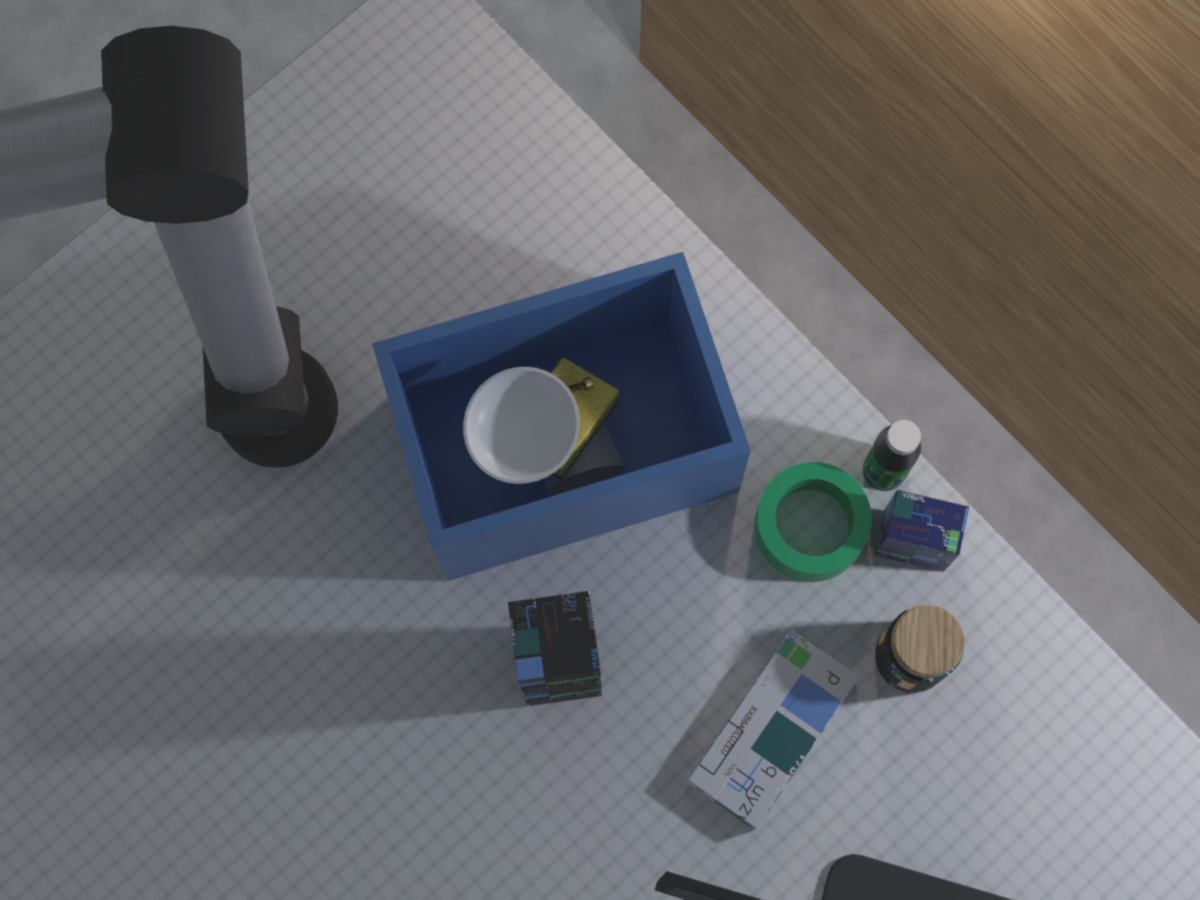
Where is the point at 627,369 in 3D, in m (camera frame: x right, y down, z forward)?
(0.028, -0.081, 1.912)

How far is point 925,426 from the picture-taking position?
2.673 meters

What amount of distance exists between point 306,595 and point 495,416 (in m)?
0.268

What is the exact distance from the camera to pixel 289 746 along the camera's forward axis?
182.7cm

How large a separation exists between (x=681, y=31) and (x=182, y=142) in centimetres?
148.9

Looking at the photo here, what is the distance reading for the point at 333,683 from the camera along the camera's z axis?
6.041 ft

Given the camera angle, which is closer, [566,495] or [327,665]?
[566,495]

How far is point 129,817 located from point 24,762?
11.6 cm

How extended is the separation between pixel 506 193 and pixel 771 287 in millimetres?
836

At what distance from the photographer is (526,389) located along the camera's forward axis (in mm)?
1783

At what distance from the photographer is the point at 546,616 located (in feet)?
5.444

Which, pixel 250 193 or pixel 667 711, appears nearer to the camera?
pixel 667 711

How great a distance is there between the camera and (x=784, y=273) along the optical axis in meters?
2.730

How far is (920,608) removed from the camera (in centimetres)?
174.2

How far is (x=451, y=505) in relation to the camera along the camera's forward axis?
6.168ft

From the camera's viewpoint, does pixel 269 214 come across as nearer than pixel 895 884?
No

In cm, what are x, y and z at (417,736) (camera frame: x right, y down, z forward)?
(-17.5, 27.5, 182.8)
